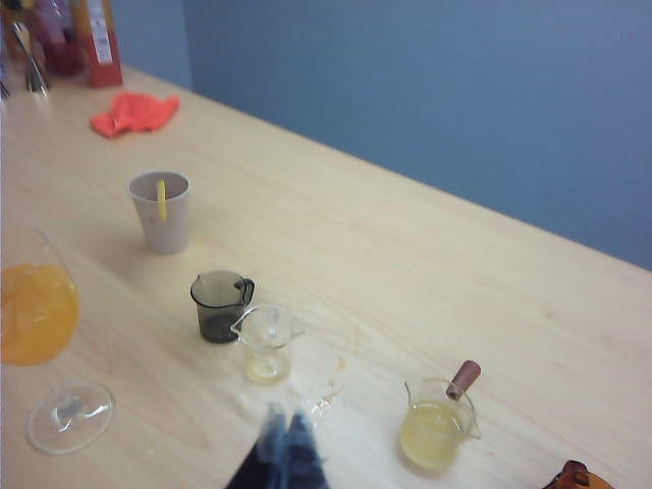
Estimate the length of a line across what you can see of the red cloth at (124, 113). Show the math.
Physical size ≈ 17.0 cm
Opposite edges: (91, 120), (178, 103)
Size in pixels = √((178 − 91)² + (120 − 103)²) = 89 px
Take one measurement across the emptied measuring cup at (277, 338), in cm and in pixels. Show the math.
Physical size ≈ 7.3 cm
Opposite edges: (244, 350), (304, 330)
Size in pixels = √((304 − 244)² + (350 − 330)²) = 63 px
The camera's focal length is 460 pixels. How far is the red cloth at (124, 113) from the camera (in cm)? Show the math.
Depth = focal length × physical size / size in pixels = 460 × 17.0 / 89 = 87.9 cm
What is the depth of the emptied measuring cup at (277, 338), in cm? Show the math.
Depth = focal length × physical size / size in pixels = 460 × 7.3 / 63 = 53.3 cm
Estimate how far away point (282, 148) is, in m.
0.897
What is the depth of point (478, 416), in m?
0.475
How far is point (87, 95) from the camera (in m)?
1.007
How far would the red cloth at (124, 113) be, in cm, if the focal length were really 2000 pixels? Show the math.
Depth = focal length × physical size / size in pixels = 2000 × 17.0 / 89 = 382.0 cm
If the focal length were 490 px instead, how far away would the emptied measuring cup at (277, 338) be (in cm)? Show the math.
Depth = focal length × physical size / size in pixels = 490 × 7.3 / 63 = 56.8 cm
